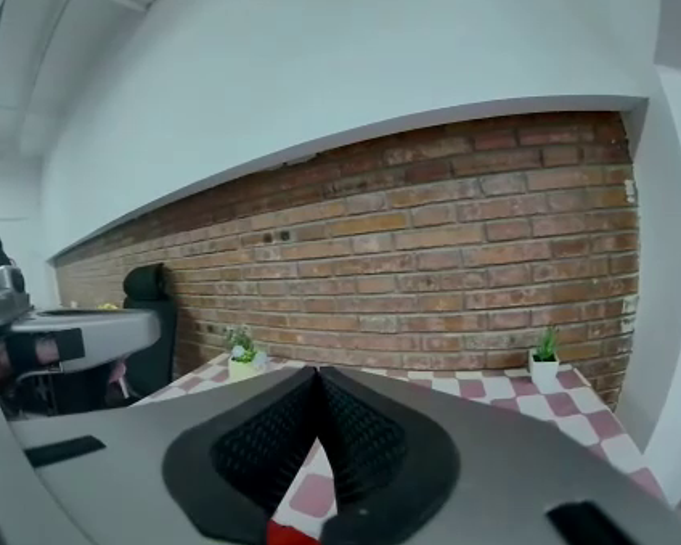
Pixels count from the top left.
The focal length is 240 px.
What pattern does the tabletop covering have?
Checkered
How far off is the brick wall at (456,232) from whoever took this picture? Reply in plain English.
60.3 cm, roughly.
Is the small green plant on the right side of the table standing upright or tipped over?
It is standing upright.
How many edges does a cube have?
A cube has twelve edges.
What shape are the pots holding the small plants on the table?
The pots are roughly square and box-like.
Need depth of the surface at (461,227) from the camera. Reply in plain English.
It's roughly 59.7 cm from the lens.
Of the surface at (503,322) and the surface at (322,76), which lies nearer to the camera? Reply in plain English.
The surface at (322,76) is closer.
What depth would a depth sensor at the camera report for the surface at (126,213)? Reply in plain English.
I'd estimate 90.5 cm.
